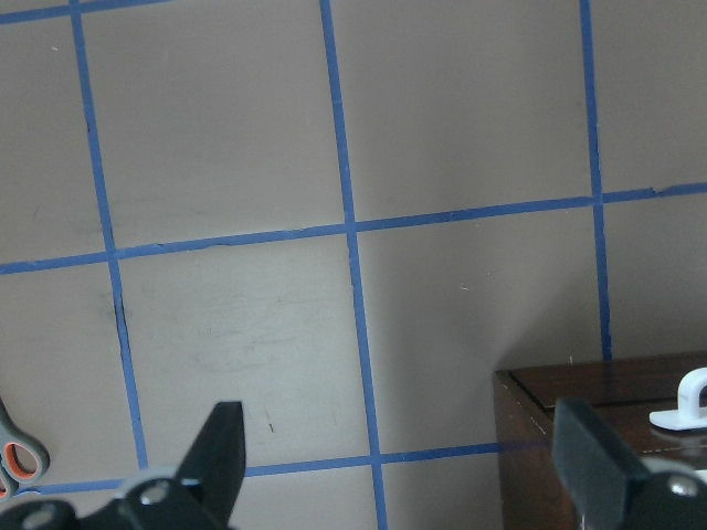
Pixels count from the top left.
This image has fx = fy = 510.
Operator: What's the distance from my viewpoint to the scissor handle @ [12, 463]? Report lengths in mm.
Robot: ~533 mm
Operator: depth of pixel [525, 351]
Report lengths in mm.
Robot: ~511 mm
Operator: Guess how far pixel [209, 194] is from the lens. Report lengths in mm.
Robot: ~512 mm
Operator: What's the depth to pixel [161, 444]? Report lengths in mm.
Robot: ~528 mm
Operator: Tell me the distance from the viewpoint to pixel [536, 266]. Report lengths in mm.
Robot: ~506 mm
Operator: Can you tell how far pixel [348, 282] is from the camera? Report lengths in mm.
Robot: ~513 mm
